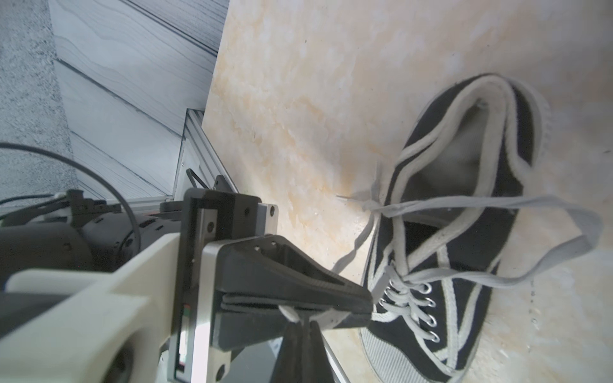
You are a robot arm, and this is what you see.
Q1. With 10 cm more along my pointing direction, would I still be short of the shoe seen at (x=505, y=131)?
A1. no

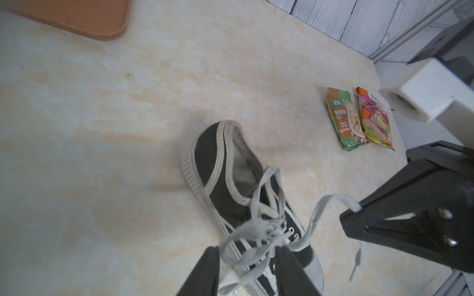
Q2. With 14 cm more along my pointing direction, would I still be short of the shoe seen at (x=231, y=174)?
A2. no

